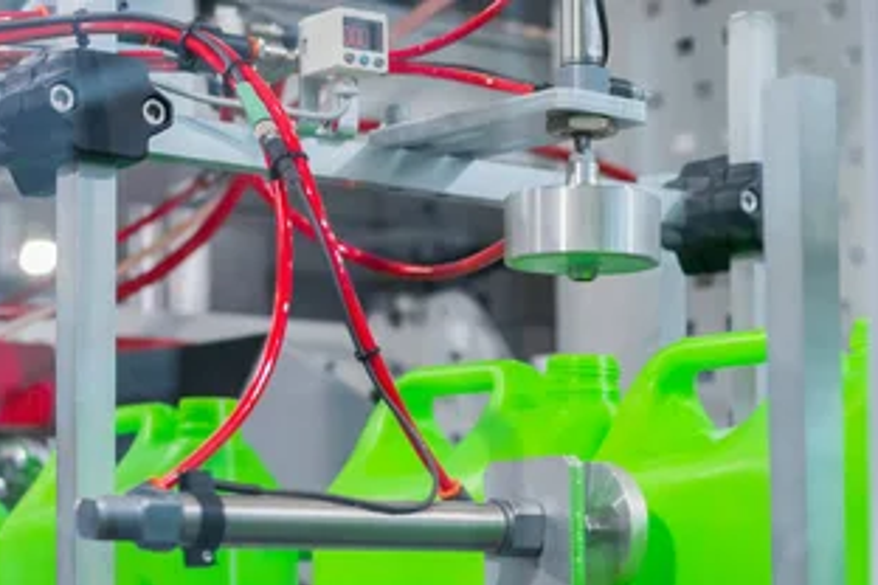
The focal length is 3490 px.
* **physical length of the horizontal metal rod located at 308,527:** 0.20 metres
